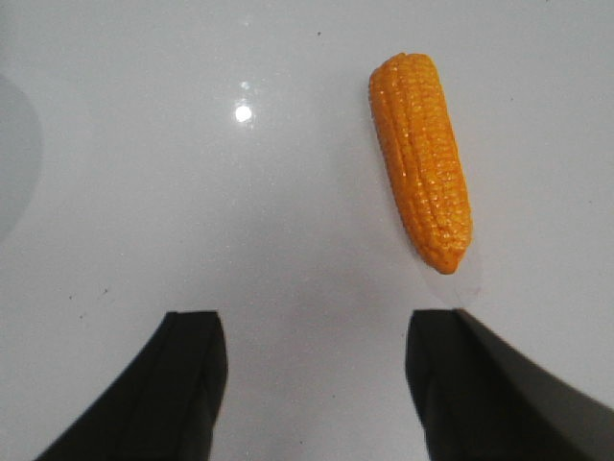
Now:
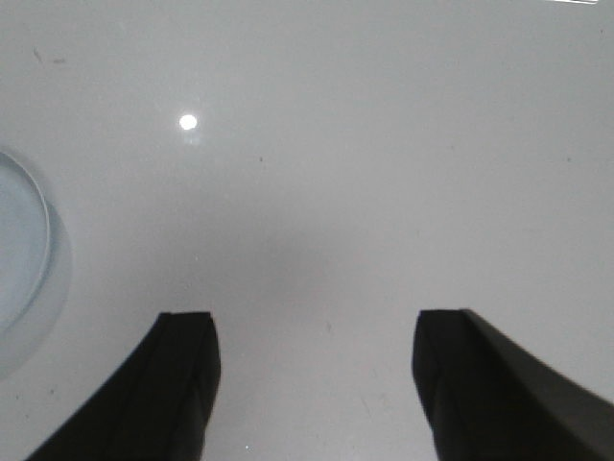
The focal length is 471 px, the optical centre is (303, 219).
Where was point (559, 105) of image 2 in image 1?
out of view
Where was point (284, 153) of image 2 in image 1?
[344, 26]
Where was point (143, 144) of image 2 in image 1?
[190, 30]
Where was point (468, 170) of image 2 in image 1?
[568, 25]
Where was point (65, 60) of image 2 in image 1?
out of view
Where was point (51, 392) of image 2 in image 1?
[104, 284]
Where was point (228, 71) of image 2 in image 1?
out of view
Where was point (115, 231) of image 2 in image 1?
[164, 120]
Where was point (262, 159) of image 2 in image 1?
[320, 35]
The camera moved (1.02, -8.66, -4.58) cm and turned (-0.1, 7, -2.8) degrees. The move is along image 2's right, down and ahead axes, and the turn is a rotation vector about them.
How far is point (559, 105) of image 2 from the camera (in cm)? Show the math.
In image 1: out of view, so can't triangulate
Depth ~ 42.4 cm
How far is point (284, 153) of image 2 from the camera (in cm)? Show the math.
In image 1: (344, 26)
Lens distortion: small
With the camera's turn undone = (344, 26) rotated by (0.1, -7, 2.8) degrees = (296, 27)
Parallax in y = 27 - 153 = -126 px
Pixels from centre = 27 - 219 = -192 px
Depth = (focal length * move down - pixels from centre * move ahead) / parallax = (471 * (-8.66) - (-192) * (-4.58)) / (-126) = (-4078.86 - 879.36) / (-126) = -4958.22 / (-126) = 39.4 cm
